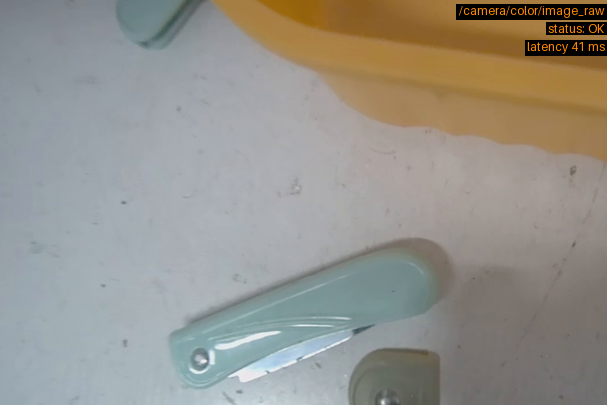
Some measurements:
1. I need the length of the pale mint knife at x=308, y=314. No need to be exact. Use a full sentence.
At full length, the pale mint knife at x=308, y=314 measures close to 99 mm.
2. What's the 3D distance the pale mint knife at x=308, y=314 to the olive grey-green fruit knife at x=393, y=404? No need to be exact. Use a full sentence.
A straight line from the pale mint knife at x=308, y=314 to the olive grey-green fruit knife at x=393, y=404 would be 52 mm long.
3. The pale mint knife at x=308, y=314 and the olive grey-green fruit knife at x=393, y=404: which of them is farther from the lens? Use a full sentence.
Of the pair the pale mint knife at x=308, y=314 and the olive grey-green fruit knife at x=393, y=404, the one farther out is the pale mint knife.
